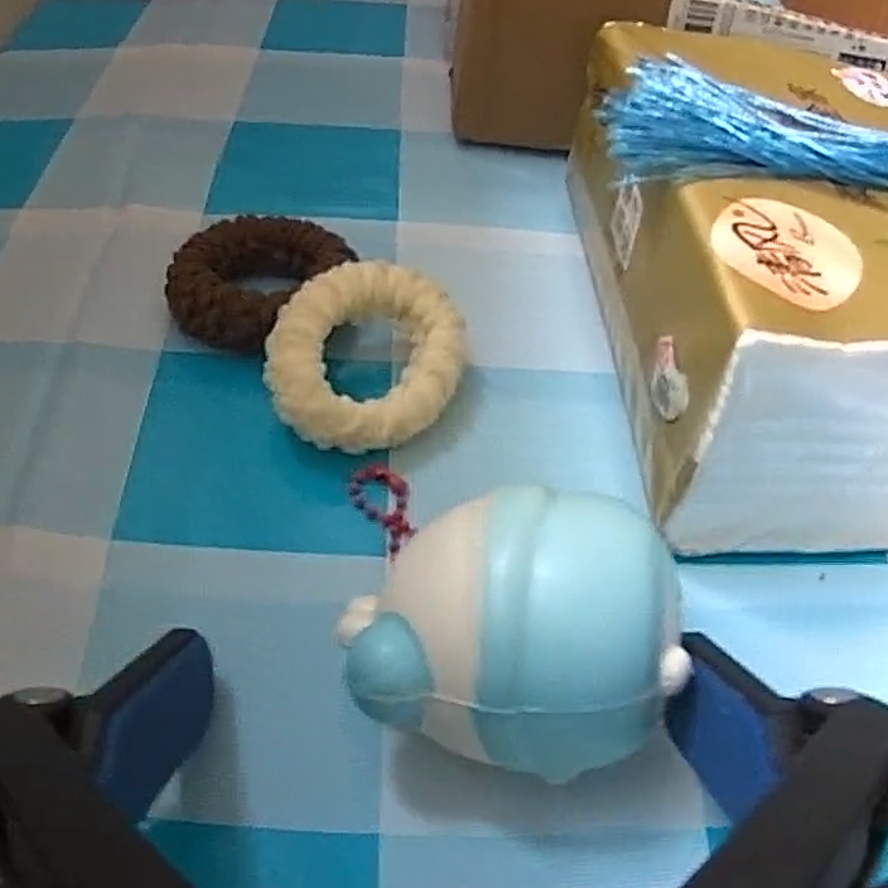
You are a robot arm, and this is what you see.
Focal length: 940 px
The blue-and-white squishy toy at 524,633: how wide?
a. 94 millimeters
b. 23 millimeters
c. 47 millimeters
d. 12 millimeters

c. 47 millimeters

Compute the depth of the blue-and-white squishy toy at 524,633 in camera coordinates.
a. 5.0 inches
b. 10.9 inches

a. 5.0 inches

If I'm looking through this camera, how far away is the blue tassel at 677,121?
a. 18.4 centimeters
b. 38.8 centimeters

a. 18.4 centimeters

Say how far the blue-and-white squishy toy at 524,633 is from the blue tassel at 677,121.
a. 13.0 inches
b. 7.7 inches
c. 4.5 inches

c. 4.5 inches

